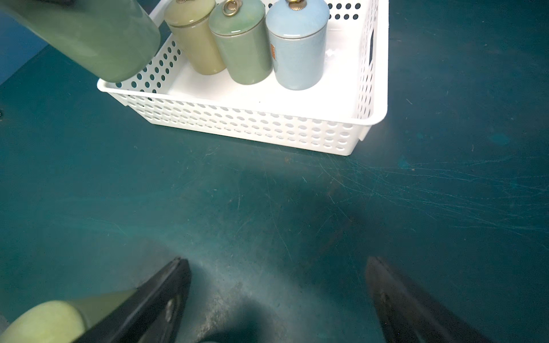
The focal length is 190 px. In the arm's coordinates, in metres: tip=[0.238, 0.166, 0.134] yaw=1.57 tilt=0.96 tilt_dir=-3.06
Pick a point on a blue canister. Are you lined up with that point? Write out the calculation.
Blue canister: at (296, 18)
Spot straight below the gripper: (289, 275)
Gap right in the picture ≈ 0.022 m
Gap up in the picture ≈ 0.258 m
Picture right, in the arm's axes = (cos(yaw), sin(yaw)) = (cos(1.57), sin(1.57)) = (0.001, 1.000)
Picture up, in the arm's axes = (-sin(yaw), cos(yaw)) = (-1.000, 0.001)
Move = gap right × picture right + gap up × picture up = 0.022 × (0.001, 1.000) + 0.258 × (-1.000, 0.001) = (-0.258, 0.022) m
Target = tip + move = (0.238, 0.166) + (-0.258, 0.022) = (-0.020, 0.188) m
Distance to move = √((-0.258)² + 0.022²) = 0.259 m
Lined up (within 0.02 m)? 0.259 ≥ 0.02, so no
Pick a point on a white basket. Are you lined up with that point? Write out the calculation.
White basket: at (321, 118)
Spot straight below the gripper: (289, 275)
Gap right in the picture ≈ 0.040 m
Gap up in the picture ≈ 0.129 m
Picture right, in the arm's axes = (cos(yaw), sin(yaw)) = (cos(1.57), sin(1.57)) = (0.001, 1.000)
Picture up, in the arm's axes = (-sin(yaw), cos(yaw)) = (-1.000, 0.001)
Move = gap right × picture right + gap up × picture up = 0.040 × (0.001, 1.000) + 0.129 × (-1.000, 0.001) = (-0.129, 0.040) m
Target = tip + move = (0.238, 0.166) + (-0.129, 0.040) = (0.109, 0.206) m
Distance to move = √((-0.129)² + 0.040²) = 0.135 m
Lined up (within 0.02 m)? 0.135 ≥ 0.02, so no
